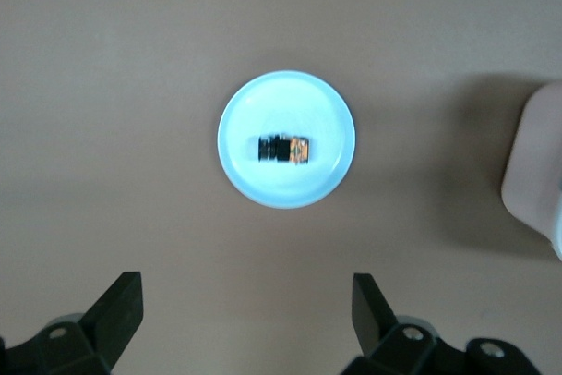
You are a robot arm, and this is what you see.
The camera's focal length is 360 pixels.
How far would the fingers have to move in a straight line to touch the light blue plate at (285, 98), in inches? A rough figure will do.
14 inches
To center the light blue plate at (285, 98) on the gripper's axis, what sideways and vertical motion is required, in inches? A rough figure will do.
right by 1 inch, up by 4 inches
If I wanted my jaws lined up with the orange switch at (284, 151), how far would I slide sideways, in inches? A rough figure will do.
1 inch right
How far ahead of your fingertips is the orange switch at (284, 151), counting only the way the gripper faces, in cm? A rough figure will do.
32 centimetres
